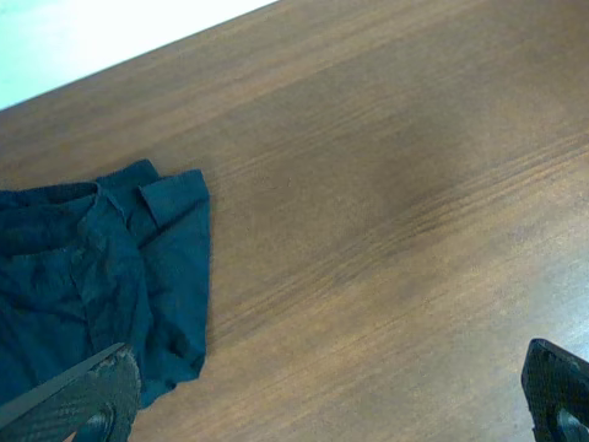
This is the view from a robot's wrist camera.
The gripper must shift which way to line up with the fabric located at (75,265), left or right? left
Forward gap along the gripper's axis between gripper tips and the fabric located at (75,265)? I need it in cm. about 27.9 cm
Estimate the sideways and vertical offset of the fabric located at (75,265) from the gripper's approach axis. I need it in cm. left 27.0 cm, down 15.1 cm
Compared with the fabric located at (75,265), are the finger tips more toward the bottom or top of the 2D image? bottom
